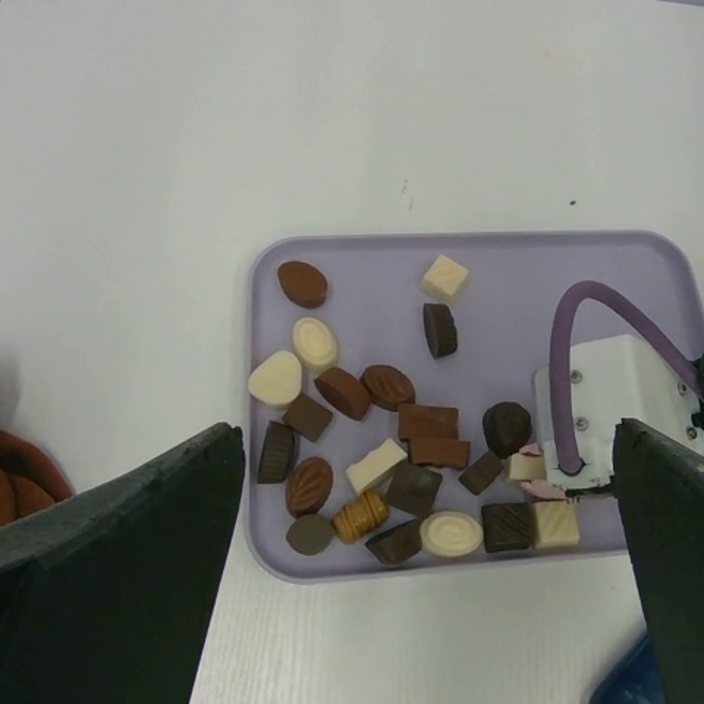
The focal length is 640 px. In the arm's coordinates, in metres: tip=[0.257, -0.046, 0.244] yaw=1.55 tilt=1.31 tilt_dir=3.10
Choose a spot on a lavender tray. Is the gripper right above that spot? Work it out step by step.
Lavender tray: pixel (522, 264)
Spot straight below the gripper: (393, 551)
Gap right in the picture ≈ 0.087 m
Gap up in the picture ≈ 0.196 m
Picture right, in the arm's axes = (cos(yaw), sin(yaw)) = (cos(1.55), sin(1.55)) = (0.021, 1.000)
Picture up, in the arm's axes = (-sin(yaw), cos(yaw)) = (-1.000, 0.021)
Move = gap right × picture right + gap up × picture up = 0.087 × (0.021, 1.000) + 0.196 × (-1.000, 0.021) = (-0.194, 0.091) m
New position = tip + move = (0.257, -0.046) + (-0.194, 0.091) = (0.063, 0.045) m
Distance to move = √((-0.194)² + 0.091²) = 0.214 m
Lined up (within 0.02 m)? 0.214 ≥ 0.02, so no
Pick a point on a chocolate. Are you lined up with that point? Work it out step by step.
Chocolate: pixel (436, 314)
Spot straight below the gripper: (393, 551)
Gap right in the picture ≈ 0.024 m
Gap up in the picture ≈ 0.146 m
Picture right, in the arm's axes = (cos(yaw), sin(yaw)) = (cos(1.55), sin(1.55)) = (0.021, 1.000)
Picture up, in the arm's axes = (-sin(yaw), cos(yaw)) = (-1.000, 0.021)
Move = gap right × picture right + gap up × picture up = 0.024 × (0.021, 1.000) + 0.146 × (-1.000, 0.021) = (-0.145, 0.027) m
New position = tip + move = (0.257, -0.046) + (-0.145, 0.027) = (0.112, -0.019) m
Distance to move = √((-0.145)² + 0.027²) = 0.147 m
Lined up (within 0.02 m)? 0.147 ≥ 0.02, so no
